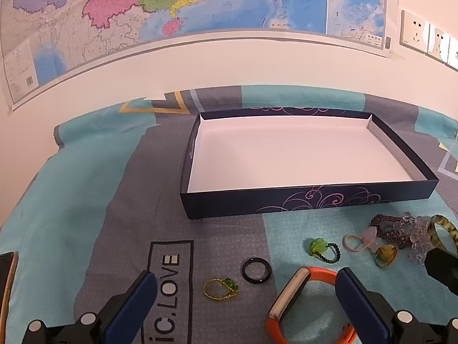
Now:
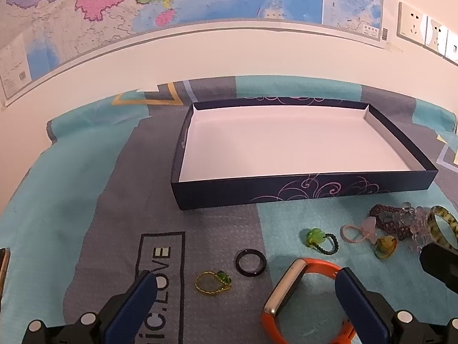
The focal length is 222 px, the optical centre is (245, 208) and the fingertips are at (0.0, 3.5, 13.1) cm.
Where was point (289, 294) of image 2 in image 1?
[293, 301]
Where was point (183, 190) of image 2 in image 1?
[191, 200]
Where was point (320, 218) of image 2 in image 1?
[323, 228]
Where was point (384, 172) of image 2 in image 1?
[385, 183]
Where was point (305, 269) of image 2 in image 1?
[309, 277]
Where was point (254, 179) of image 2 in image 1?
[260, 190]
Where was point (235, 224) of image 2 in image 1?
[241, 233]
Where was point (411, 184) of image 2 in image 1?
[412, 193]
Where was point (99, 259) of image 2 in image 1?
[108, 265]
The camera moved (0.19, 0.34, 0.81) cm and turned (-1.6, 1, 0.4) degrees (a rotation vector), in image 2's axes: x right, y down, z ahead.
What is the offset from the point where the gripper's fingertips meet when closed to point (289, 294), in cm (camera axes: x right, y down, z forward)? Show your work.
Match in image 1: (293, 301)
Lens distortion: small
Corrected for the turn = (293, 301) rotated by (1.6, -1, -0.4) degrees = (289, 293)
Disparity in y = 293 − 294 = -1 px, too small to triangulate
Estimated depth ≈ 12.8 cm
Right of the camera ≈ 2.7 cm
Down from the camera ≈ 5.3 cm
Offset = (right, down, depth) − fingertips = (2.7, 5.3, 12.8) − (0.0, 3.5, 13.1) = (2.7, 1.8, -0.3) cm
Between the fingers? maybe
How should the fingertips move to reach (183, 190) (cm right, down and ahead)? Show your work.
Match in image 1: (191, 200)
Lens distortion: small
Corrected for the turn = (191, 200) rotated by (1.6, -1, -0.4) degrees = (187, 194)
Disparity in x = 187 − 183 = 4 px, too small to triangulate
Estimated depth ≈ 17.7 cm
Right of the camera ≈ -5.1 cm
Down from the camera ≈ -1.5 cm
Offset = (right, down, depth) − fingertips = (-5.1, -1.5, 17.7) − (0.0, 3.5, 13.1) = (-5.1, -5.0, 4.6) cm
Between the fingers? no
